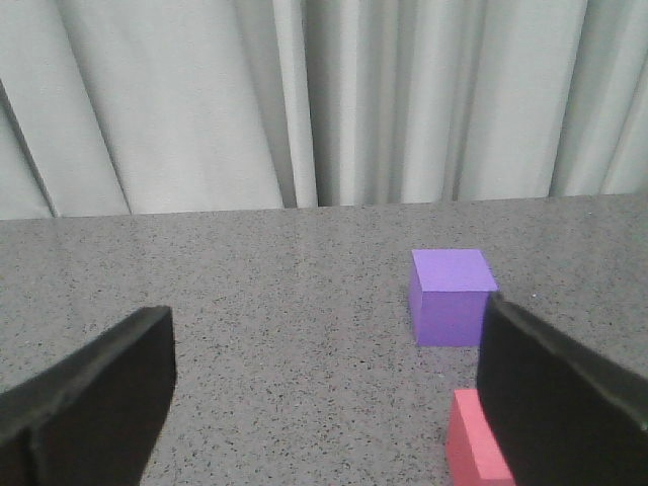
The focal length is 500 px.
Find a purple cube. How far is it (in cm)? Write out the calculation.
Pixel: (451, 280)
Edges: (453, 249), (453, 345)
Apparent size = 345 − 249 = 96 px
True size ≈ 8.3 cm
Distance = focal length × true size / apparent size = 500 × 8.3 / 96 = 43.2 cm
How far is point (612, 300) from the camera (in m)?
0.473
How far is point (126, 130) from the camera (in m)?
0.600
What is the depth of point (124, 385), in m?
0.082
